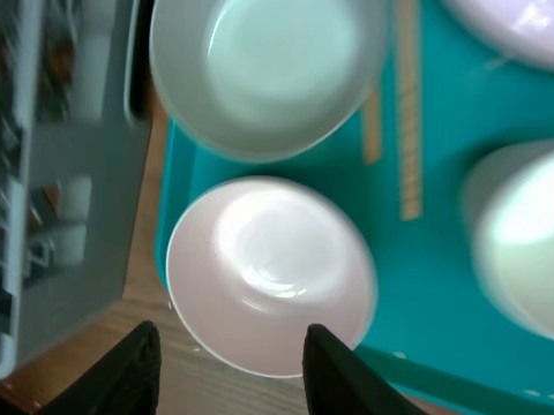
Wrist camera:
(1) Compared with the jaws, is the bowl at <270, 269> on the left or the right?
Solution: Right.
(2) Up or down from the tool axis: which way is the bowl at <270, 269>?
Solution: Down.
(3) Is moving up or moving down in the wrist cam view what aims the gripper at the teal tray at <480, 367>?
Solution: Down.
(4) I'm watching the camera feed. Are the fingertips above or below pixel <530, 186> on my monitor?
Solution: Below.
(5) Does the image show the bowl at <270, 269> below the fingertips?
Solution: No.
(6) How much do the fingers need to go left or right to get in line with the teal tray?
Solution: Right: 15.4 cm.
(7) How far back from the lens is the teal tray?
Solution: About 22.9 cm.
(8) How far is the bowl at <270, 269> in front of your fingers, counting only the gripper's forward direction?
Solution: About 14.5 cm.
